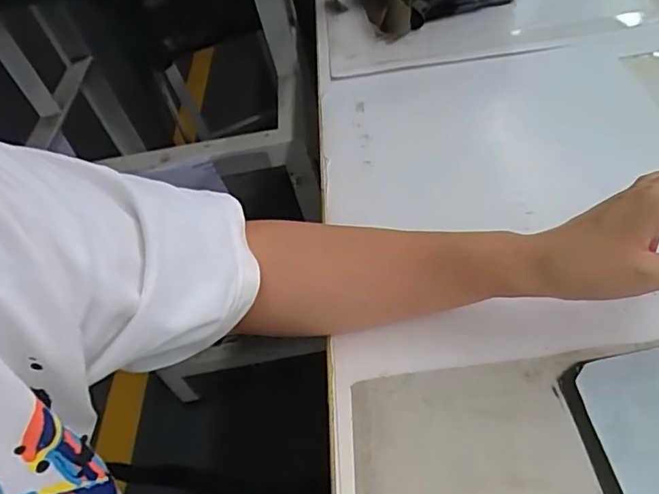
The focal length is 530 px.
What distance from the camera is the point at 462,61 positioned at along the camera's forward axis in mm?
584

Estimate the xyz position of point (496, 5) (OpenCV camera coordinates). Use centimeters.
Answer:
(21.5, -30.5, 65.9)

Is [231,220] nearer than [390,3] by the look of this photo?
Yes

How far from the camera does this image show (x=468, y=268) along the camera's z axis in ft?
1.015

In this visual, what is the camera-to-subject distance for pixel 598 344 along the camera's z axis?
1.036 feet

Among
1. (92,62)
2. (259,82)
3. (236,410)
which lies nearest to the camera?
(92,62)

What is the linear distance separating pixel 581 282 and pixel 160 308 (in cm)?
23.6

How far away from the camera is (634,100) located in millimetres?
529

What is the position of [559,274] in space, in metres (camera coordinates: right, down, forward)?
(0.135, 0.016, 0.289)

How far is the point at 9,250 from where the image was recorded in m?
0.239

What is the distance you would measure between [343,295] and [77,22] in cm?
82.7

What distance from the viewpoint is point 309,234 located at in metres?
0.370

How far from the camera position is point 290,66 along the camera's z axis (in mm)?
850

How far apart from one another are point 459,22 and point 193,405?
3.077ft

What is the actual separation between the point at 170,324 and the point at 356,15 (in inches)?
20.17

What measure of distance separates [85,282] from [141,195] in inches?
2.84

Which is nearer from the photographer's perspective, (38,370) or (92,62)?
(38,370)

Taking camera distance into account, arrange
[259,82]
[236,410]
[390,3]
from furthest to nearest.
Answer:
[259,82] → [236,410] → [390,3]

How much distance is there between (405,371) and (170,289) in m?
0.151

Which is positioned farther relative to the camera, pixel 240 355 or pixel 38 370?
pixel 240 355

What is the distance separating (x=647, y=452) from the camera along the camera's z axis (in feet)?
0.875

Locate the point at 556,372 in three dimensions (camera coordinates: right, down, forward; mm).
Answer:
(145, 80, 312)

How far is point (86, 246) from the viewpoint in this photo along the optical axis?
0.269m
